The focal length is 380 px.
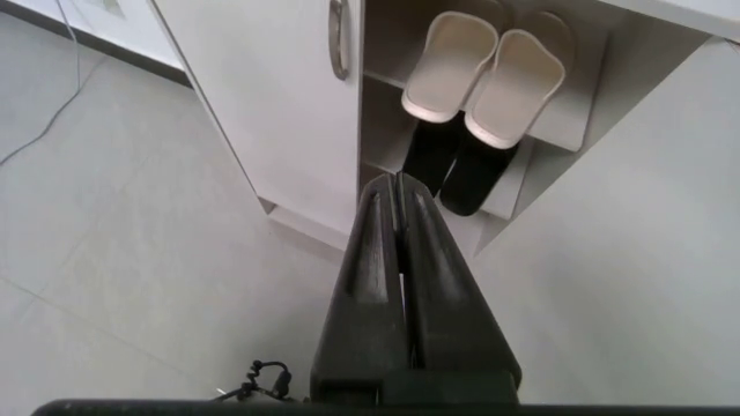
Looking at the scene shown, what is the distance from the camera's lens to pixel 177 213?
103.5 cm

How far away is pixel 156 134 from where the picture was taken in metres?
1.13

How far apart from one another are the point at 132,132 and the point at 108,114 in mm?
105

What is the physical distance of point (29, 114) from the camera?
118.5 cm

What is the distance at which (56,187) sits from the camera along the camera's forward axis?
3.540 ft

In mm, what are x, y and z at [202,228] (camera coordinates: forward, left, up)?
(1016, 438, -62)

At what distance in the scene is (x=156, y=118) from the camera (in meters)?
1.14

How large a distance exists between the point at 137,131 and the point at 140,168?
13.0 centimetres

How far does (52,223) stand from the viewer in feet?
3.42

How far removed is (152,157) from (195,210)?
233mm

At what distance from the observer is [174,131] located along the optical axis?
3.697 feet

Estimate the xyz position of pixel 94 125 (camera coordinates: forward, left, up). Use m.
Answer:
(1.158, 0.834, 0.245)

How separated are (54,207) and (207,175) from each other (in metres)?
0.43

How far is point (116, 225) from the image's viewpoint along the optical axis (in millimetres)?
1028

